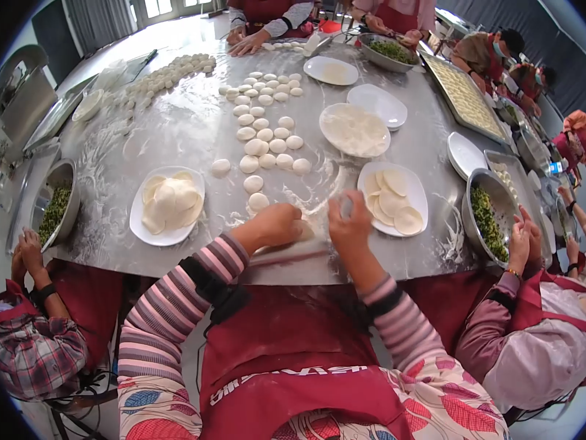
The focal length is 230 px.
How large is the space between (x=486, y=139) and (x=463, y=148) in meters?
0.332

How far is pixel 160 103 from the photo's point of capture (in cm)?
56.5

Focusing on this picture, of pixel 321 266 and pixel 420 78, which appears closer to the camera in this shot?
pixel 321 266

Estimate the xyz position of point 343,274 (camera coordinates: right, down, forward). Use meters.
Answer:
(0.098, 0.107, 0.426)

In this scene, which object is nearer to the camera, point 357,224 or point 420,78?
point 357,224

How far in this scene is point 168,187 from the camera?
41.5cm

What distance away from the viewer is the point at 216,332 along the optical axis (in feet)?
1.277

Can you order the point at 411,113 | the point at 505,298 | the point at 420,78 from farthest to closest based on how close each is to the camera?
the point at 420,78, the point at 411,113, the point at 505,298

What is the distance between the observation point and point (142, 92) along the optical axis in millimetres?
595

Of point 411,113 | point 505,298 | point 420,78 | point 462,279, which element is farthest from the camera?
point 420,78

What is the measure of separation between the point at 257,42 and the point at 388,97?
0.569 m

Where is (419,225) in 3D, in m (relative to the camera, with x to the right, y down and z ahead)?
(0.283, 0.012, 0.450)

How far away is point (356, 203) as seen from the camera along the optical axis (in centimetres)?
33.0

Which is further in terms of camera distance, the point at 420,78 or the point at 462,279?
the point at 420,78

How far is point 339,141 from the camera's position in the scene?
468mm

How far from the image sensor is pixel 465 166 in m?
0.525

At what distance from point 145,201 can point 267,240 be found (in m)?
0.324

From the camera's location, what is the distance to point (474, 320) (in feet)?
0.968

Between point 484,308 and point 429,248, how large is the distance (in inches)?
7.84

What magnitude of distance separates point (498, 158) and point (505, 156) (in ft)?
0.180

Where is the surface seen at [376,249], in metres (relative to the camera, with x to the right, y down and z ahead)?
(0.173, 0.060, 0.442)

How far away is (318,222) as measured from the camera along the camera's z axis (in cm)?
44.5

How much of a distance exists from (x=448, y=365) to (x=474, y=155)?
662 mm
